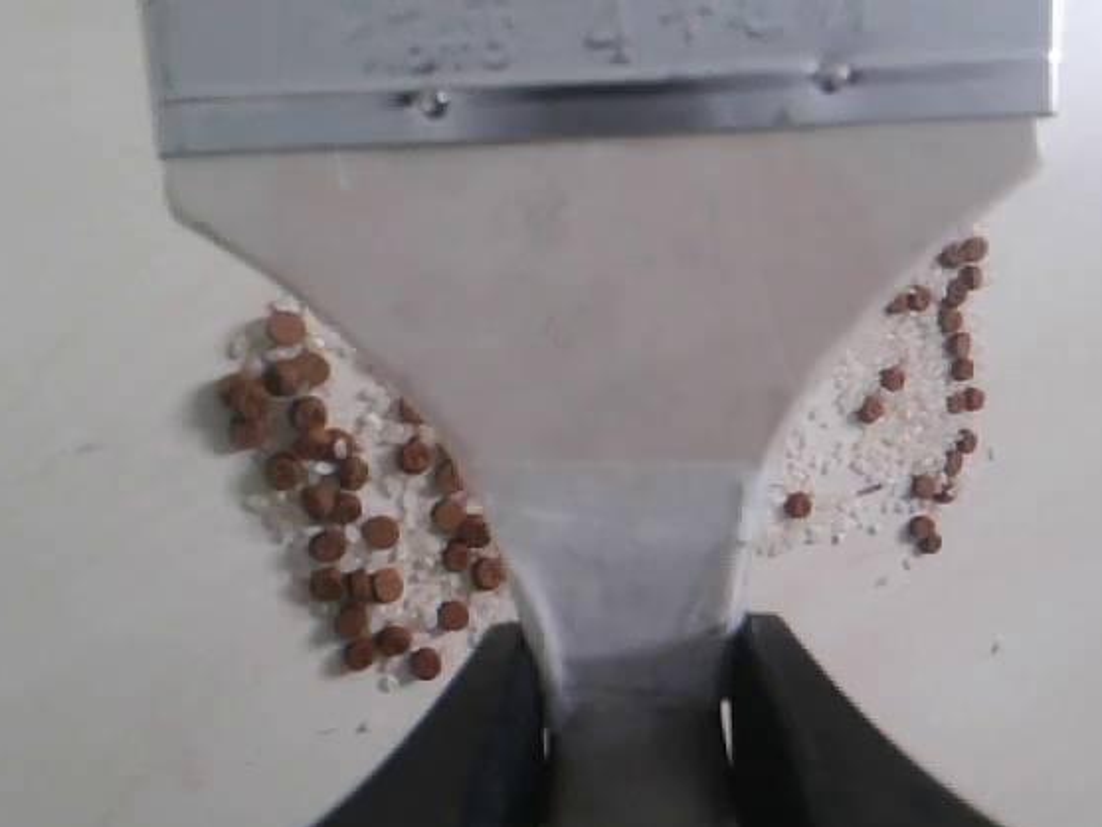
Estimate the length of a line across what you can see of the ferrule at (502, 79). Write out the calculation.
Real span ~ 9.2 cm
Endpoints: (151, 79), (1053, 79)
Apparent span = 1053 - 151 = 902 px
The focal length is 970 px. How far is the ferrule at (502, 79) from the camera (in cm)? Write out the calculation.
Depth = focal length * real span / apparent span = 970 * 9.2 / 902 = 9.9 cm
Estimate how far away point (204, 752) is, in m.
0.215
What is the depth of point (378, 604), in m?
0.226
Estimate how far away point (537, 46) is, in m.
0.099
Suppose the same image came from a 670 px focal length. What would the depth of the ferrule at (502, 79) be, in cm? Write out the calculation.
Depth = focal length * real span / apparent span = 670 * 9.2 / 902 = 6.8 cm
